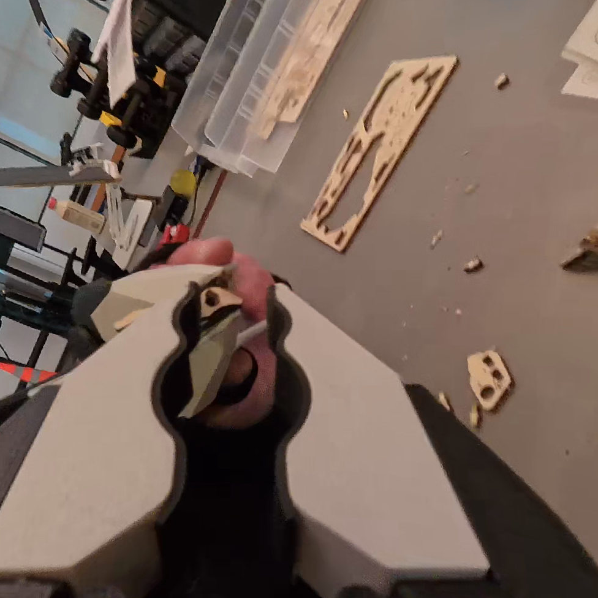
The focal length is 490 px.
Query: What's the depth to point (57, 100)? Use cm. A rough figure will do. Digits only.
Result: 467
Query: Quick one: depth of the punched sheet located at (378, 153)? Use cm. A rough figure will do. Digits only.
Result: 44
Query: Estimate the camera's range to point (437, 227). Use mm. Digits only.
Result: 353
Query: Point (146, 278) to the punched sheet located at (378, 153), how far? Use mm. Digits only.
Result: 308
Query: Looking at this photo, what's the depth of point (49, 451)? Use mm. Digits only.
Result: 73
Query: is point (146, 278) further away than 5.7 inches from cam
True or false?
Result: True.
